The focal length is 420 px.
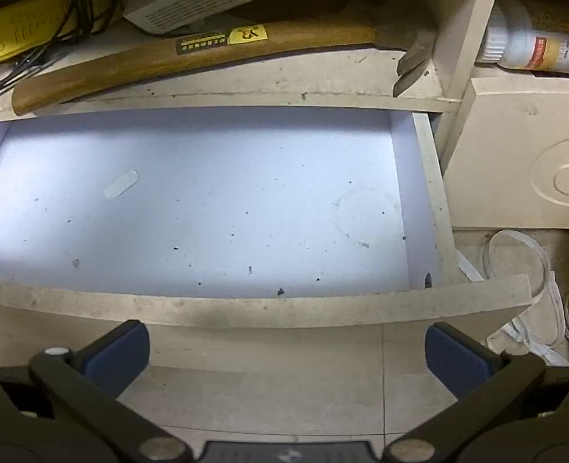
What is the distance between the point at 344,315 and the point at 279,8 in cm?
24.0

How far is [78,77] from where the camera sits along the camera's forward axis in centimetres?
26.7

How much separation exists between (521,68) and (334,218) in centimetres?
19.1

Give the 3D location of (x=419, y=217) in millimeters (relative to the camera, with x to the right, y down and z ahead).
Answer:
(91, -9, 278)

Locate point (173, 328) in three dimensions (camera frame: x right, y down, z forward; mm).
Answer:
(-56, 49, 207)

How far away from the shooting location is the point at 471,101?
23.9cm

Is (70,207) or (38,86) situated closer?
(38,86)

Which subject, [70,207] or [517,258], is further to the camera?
[517,258]

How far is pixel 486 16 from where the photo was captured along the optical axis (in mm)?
211

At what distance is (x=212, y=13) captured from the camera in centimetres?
29.5

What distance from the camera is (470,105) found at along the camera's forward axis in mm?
241

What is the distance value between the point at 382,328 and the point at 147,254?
194 millimetres

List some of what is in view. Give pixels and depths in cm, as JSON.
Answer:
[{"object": "white bottle", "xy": [541, 42], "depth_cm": 25.1}, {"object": "open drawer", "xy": [185, 300], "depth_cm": 20.6}, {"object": "wooden-handled hammer", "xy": [203, 56], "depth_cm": 27.3}]

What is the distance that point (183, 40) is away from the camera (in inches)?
10.68

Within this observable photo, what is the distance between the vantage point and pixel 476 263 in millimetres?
409

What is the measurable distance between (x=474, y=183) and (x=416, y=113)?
7.3cm

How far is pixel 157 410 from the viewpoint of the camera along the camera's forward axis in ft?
1.150

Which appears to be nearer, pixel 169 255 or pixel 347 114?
pixel 169 255
